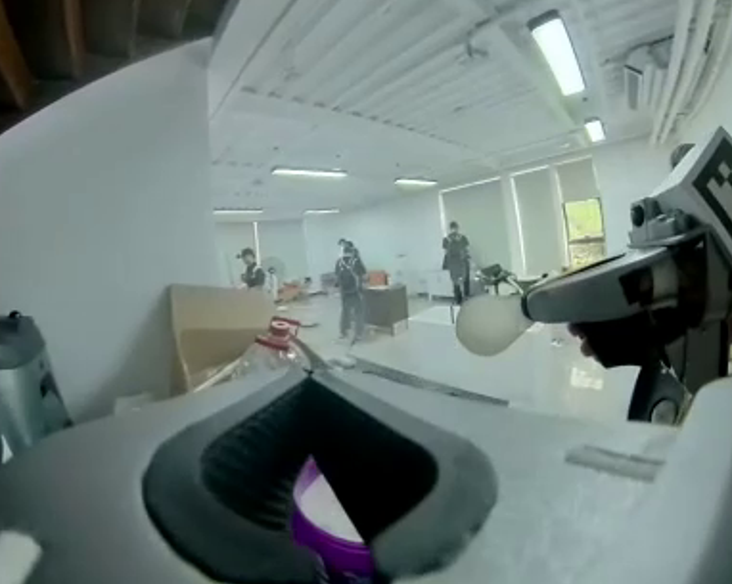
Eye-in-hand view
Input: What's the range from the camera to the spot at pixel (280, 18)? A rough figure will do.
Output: Estimated at 91 cm.
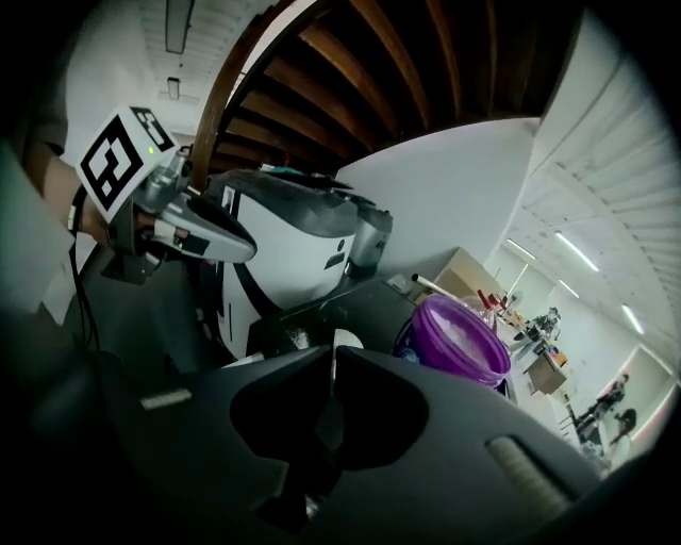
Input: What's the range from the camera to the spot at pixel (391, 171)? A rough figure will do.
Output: Estimated at 135 cm.
